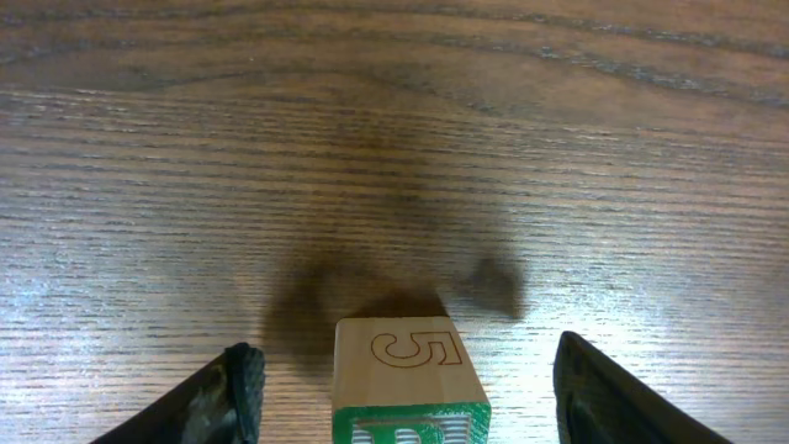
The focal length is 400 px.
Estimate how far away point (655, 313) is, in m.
0.111
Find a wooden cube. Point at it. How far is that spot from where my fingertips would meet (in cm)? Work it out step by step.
Where the fingertips would meet: at (391, 364), depth ≈ 9.5 cm
Wooden cube: at (409, 395), depth ≈ 7.6 cm
Ahead = object depth - fingertip depth = 7.6 - 9.5 = -1.9 cm
Right of the fingertips ≈ 0.4 cm
Down from the fingertips ≈ -0.1 cm
Distance = √(ahead² + right² + down²) = √((-1.9)² + 0.4² + (-0.1)²) = 1.9 cm
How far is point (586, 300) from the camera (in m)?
0.108
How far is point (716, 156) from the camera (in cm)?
9.8
